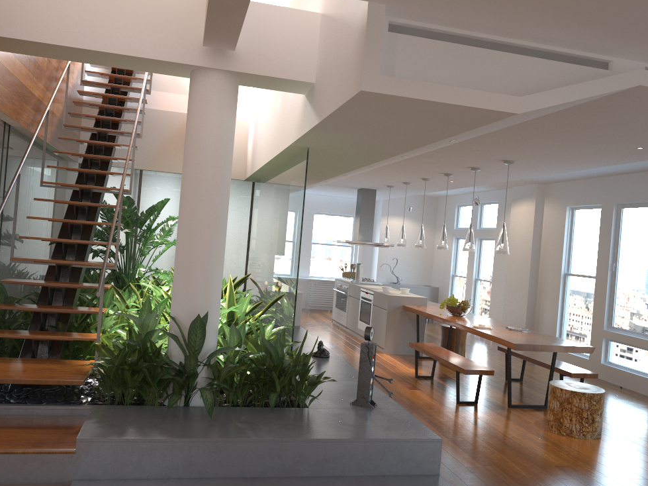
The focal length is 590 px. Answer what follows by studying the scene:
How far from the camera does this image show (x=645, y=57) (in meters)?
3.36

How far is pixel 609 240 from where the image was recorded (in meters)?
7.84

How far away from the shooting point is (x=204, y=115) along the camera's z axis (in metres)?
3.83

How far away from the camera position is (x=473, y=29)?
3140mm

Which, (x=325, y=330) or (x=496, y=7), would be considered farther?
(x=325, y=330)

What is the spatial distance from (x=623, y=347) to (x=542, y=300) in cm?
172

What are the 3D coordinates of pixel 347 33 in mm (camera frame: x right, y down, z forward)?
(128, -1161, 3245)

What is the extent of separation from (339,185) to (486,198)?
2865 millimetres

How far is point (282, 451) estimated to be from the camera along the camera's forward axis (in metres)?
3.35

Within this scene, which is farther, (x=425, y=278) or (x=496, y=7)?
(x=425, y=278)

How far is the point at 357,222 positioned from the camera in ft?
34.9

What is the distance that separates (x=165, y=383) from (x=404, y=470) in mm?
1571

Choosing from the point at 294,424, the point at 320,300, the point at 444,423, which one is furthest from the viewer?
the point at 320,300

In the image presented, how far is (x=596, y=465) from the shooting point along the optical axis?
4443mm

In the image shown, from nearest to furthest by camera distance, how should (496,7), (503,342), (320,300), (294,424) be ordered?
(496,7), (294,424), (503,342), (320,300)

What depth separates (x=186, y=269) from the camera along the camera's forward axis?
3838mm

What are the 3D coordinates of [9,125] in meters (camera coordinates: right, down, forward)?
(-2.68, -1.00, 4.98)

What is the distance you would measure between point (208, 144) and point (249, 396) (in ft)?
6.00

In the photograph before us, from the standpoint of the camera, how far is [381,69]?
3052 mm

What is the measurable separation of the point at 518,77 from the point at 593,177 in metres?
5.60

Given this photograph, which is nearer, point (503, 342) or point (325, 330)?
point (503, 342)

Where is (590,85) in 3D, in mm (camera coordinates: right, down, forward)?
(1451, -858, 3203)

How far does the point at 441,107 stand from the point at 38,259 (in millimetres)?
3359
